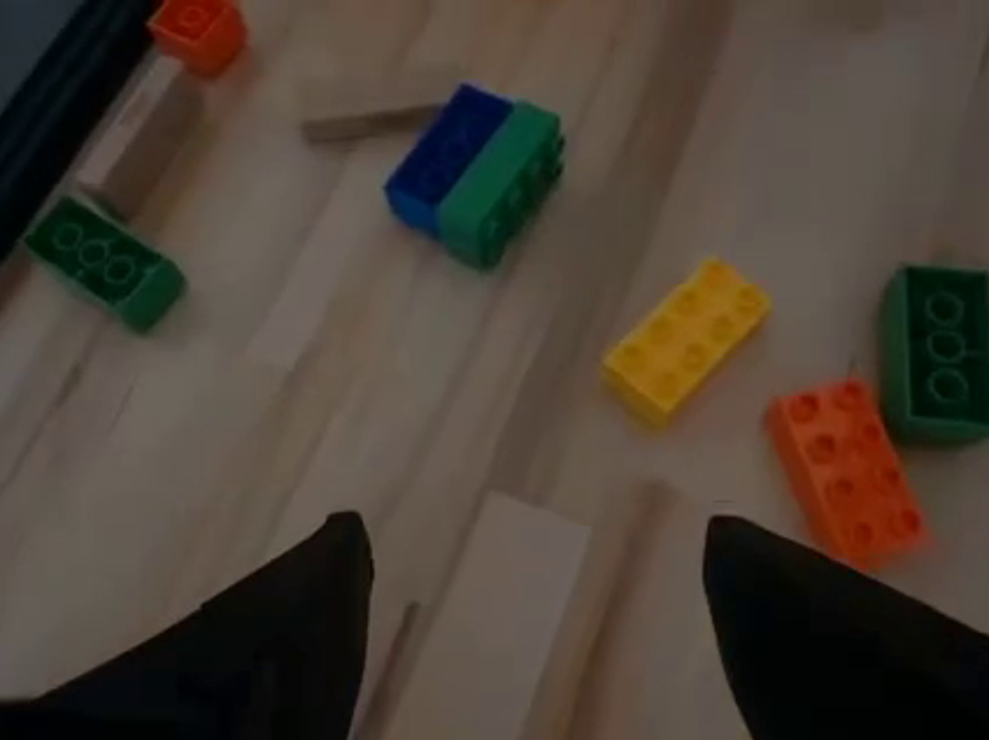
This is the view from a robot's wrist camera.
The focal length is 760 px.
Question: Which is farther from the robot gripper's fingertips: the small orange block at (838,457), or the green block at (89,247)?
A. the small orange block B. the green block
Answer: B

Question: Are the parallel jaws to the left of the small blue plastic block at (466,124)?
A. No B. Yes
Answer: A

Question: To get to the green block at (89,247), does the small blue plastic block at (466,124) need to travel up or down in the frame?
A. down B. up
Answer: A

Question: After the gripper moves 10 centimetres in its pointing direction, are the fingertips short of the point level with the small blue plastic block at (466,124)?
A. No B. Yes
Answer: B

